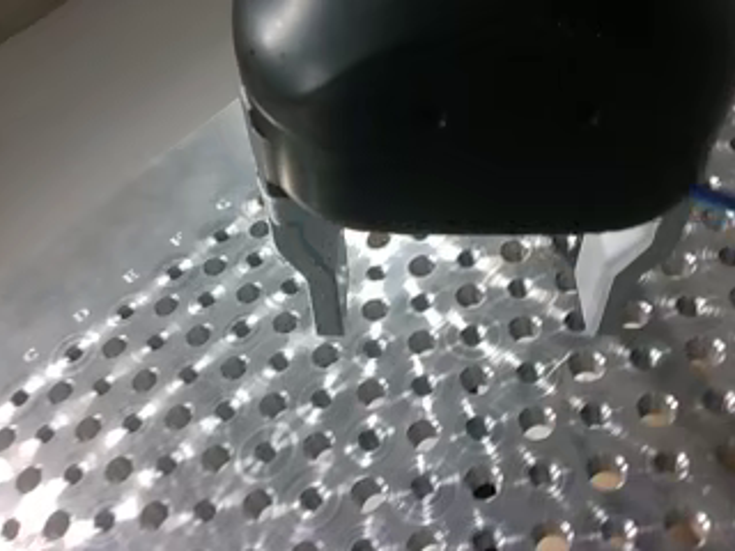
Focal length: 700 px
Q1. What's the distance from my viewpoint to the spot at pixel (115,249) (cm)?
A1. 25.8

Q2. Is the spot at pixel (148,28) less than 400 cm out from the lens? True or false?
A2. true

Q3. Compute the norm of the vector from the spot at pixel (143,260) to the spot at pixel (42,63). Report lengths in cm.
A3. 200.0

